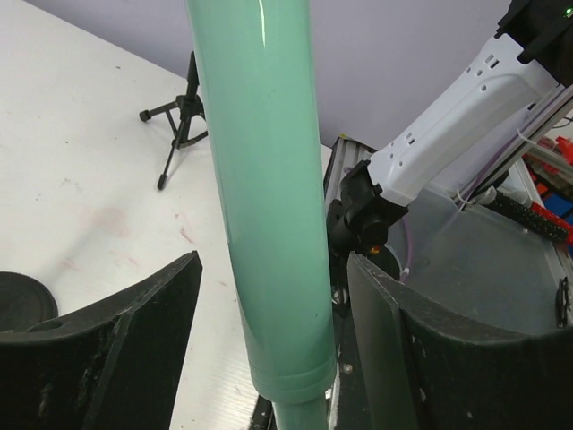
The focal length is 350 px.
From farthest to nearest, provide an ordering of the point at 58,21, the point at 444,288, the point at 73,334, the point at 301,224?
1. the point at 58,21
2. the point at 444,288
3. the point at 301,224
4. the point at 73,334

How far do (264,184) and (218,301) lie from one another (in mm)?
345

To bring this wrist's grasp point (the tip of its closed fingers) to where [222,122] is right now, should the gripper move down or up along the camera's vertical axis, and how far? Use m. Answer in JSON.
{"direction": "up", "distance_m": 0.048}

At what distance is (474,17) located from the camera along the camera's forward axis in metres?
0.560

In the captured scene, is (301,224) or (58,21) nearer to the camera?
(301,224)

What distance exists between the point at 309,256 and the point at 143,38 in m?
0.746

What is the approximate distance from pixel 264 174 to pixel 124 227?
39.1 centimetres

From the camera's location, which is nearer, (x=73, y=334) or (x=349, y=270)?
(x=73, y=334)

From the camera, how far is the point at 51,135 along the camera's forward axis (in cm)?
48.9

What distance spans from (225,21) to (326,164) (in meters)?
0.595

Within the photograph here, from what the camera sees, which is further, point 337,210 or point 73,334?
point 337,210

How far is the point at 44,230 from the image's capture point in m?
0.401

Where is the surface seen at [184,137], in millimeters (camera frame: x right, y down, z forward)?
(-160, -126, 539)

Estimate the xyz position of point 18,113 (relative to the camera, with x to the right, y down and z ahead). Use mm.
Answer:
(-385, -151, 493)

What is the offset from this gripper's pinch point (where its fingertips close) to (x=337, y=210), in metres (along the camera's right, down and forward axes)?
(0.088, -0.032, 0.434)

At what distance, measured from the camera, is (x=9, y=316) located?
1.061 ft

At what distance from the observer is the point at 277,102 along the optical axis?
10.3cm

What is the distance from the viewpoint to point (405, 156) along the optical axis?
393 millimetres

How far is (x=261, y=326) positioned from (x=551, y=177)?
1.662m

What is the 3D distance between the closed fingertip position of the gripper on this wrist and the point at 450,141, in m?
0.296

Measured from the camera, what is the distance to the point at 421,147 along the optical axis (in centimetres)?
37.9

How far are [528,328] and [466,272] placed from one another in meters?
0.132

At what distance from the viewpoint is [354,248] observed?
0.493 m

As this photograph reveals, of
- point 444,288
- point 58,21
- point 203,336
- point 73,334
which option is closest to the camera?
point 73,334

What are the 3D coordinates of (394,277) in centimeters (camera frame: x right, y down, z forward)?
(16.7, 9.2, 55.4)

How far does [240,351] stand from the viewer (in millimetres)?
396

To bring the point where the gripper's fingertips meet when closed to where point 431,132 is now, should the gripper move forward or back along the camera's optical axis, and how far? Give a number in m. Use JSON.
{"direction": "forward", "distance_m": 0.219}
